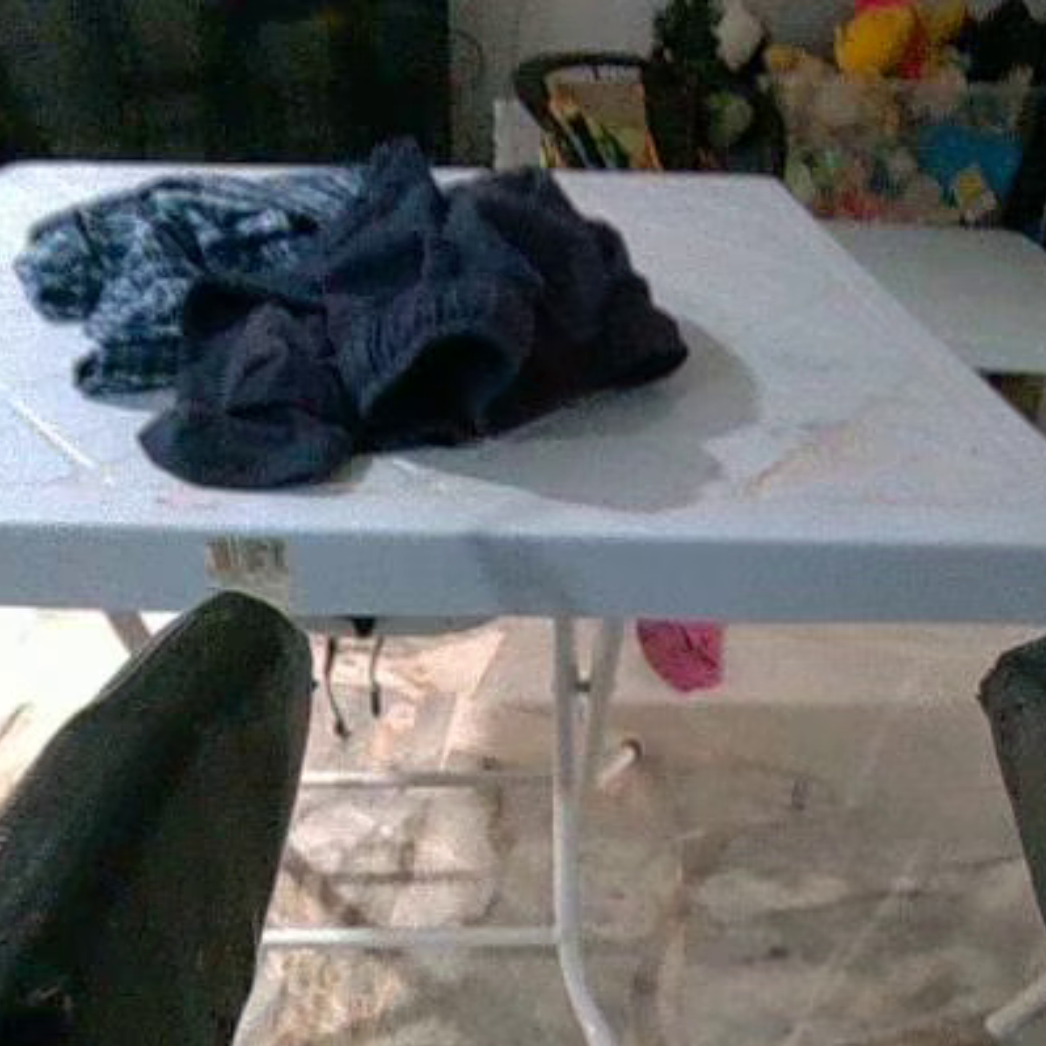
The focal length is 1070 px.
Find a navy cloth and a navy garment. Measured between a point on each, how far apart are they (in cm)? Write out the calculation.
Navy cloth: at (116, 263), depth ≈ 61.2 cm
Navy garment: at (446, 313), depth ≈ 44.1 cm
Difference in the image plane ≈ 22.3 cm
Depth difference = 61.2 − 44.1 = 17.1 cm
Straight-line distance = √(difference in the image plane² + depth difference²) = √(22.3² + 17.1²) = 28.1 cm
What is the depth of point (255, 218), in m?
0.602
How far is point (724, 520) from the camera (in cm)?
44.3
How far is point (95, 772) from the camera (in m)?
0.068
